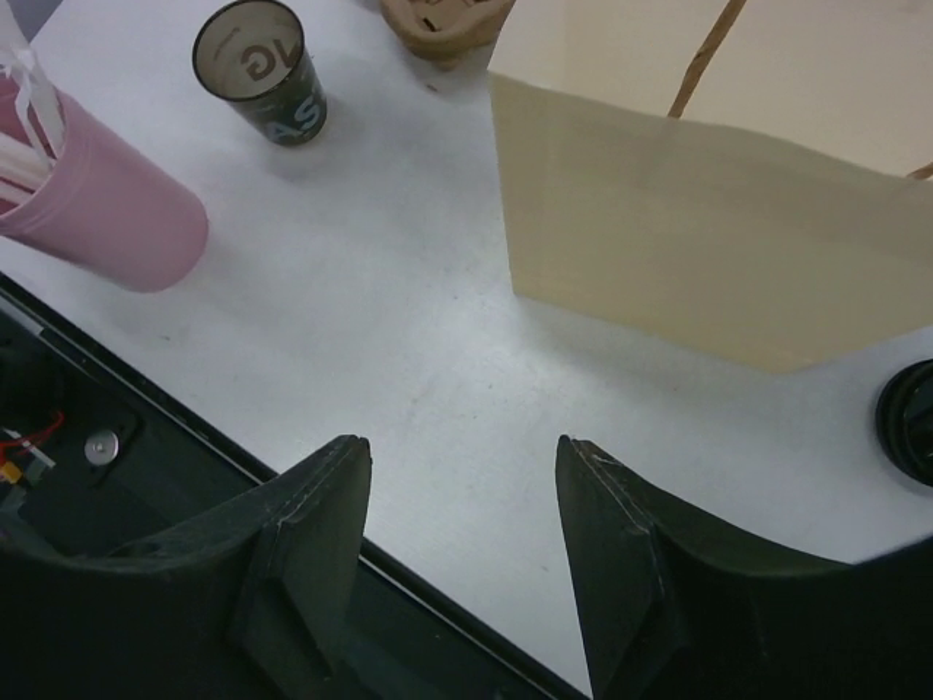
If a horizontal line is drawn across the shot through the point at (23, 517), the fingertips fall above it.
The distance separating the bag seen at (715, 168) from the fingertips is 0.13 metres.
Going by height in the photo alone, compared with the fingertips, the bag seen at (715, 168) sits higher.
